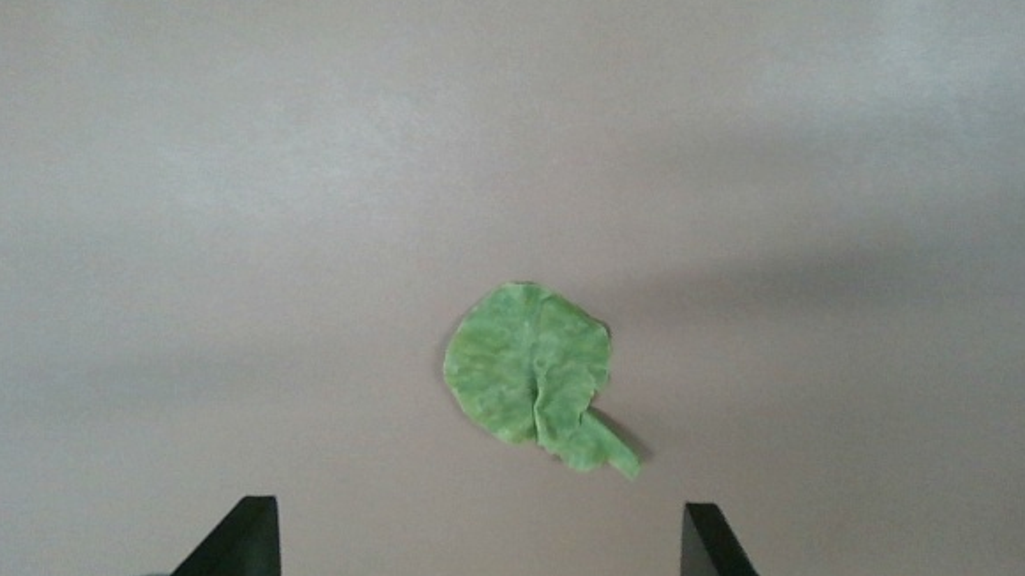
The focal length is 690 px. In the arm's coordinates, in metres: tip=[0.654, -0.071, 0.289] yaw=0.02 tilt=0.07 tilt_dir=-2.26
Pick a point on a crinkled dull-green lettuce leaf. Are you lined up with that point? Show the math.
Crinkled dull-green lettuce leaf: pixel (529, 354)
Where the gripper would land: (530, 309)
Gap right in the picture ≈ -0.001 m
Gap up in the picture ≈ -0.030 m
Picture right, in the arm's axes = (cos(yaw), sin(yaw)) = (cos(0.02), sin(0.02)) = (1.000, 0.020)
Picture up, in the arm's axes = (-sin(yaw), cos(yaw)) = (-0.020, 1.000)
Move = gap right * picture right + gap up * picture up = -0.001 * (1.000, 0.020) + (-0.030) * (-0.020, 1.000) = (0.000, -0.030) m
Goal = tip + move = (0.654, -0.071) + (0.000, -0.030) = (0.654, -0.101) m
Distance to move = sqrt(0.000^2 + (-0.030)^2) = 0.030 m
Lined up (within 0.02 m)? 0.030 >= 0.02, so no
